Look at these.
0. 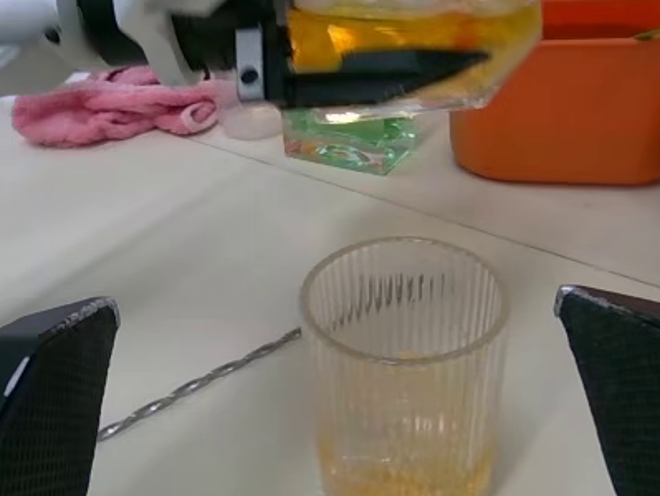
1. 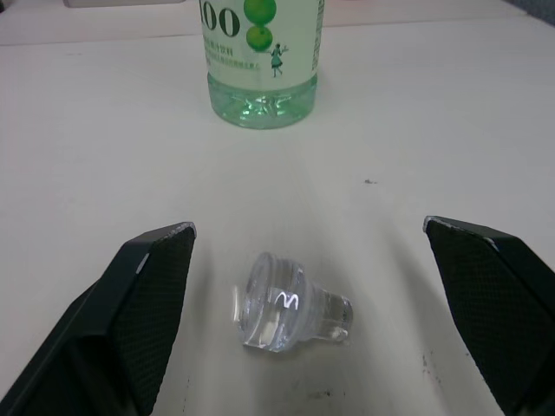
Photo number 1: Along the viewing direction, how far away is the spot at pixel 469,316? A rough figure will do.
about 3 in
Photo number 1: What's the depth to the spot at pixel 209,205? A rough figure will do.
about 6 in
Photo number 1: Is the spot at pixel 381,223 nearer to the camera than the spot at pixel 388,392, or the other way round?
the spot at pixel 388,392
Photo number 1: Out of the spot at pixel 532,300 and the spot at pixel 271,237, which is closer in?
the spot at pixel 532,300
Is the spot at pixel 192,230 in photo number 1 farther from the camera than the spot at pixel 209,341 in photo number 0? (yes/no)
no
